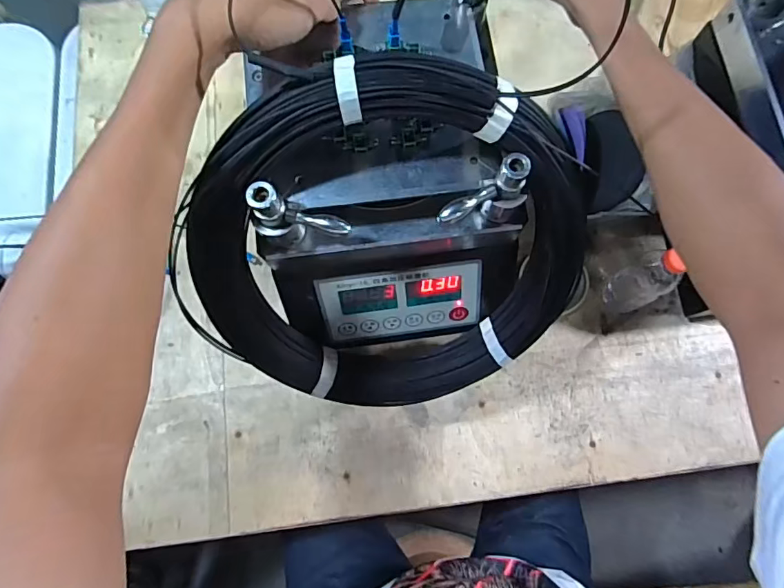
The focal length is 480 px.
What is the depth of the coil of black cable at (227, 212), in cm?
39.1
